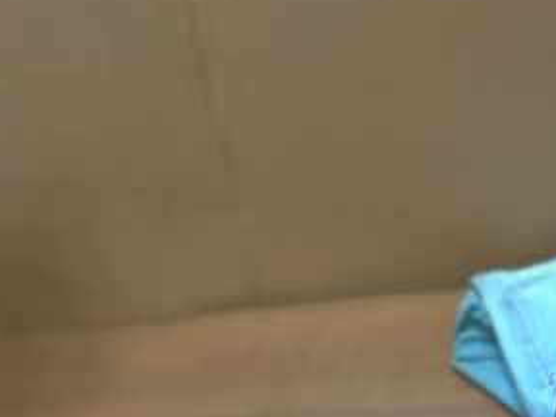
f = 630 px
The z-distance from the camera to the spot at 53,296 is 30.2 inches.
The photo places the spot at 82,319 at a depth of 31.0 inches.
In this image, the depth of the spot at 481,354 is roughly 24.3 inches.
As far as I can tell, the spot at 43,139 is 25.4 inches from the camera.
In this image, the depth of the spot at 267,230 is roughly 27.8 inches.
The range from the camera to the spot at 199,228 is 27.8 inches.
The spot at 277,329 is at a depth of 28.8 inches.
